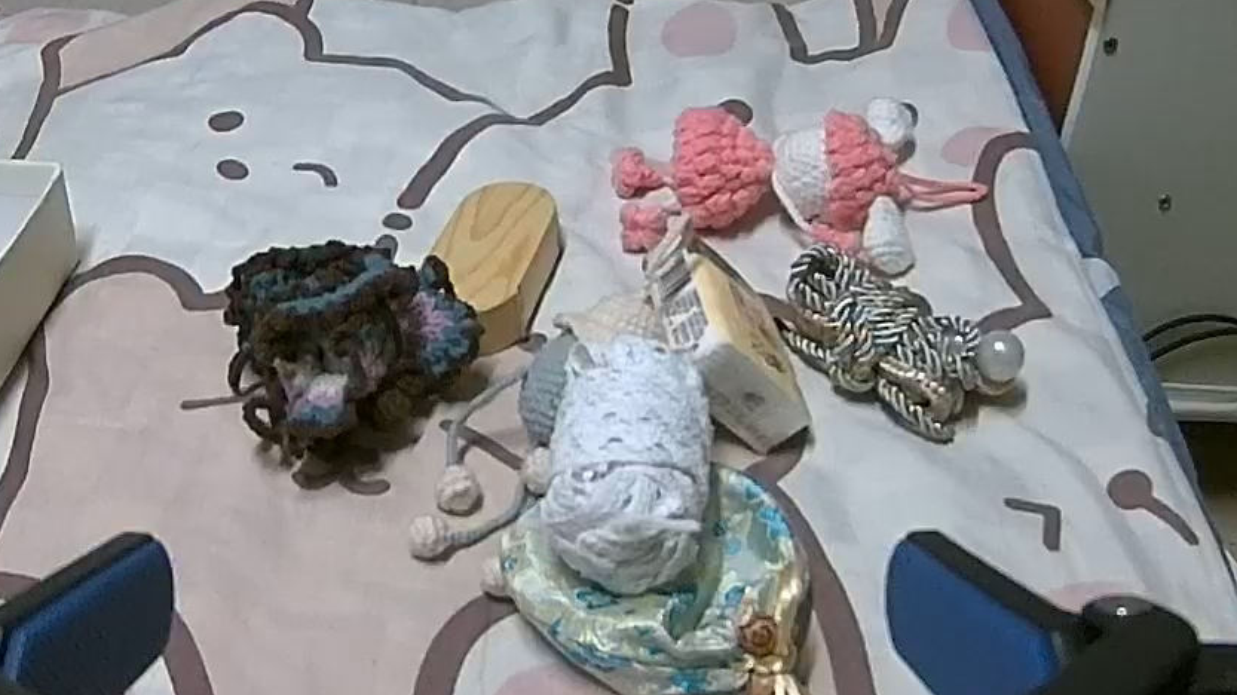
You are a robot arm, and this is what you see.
[request] open gripper how much for the white yarn roll, in mm?
[reply] 46
[request] How much distance separates the camera from the wooden block at (x=502, y=245), in mm?
[reply] 450
[request] Where along the depth axis is the white yarn roll, counting from the camera, in mm?
[reply] 305
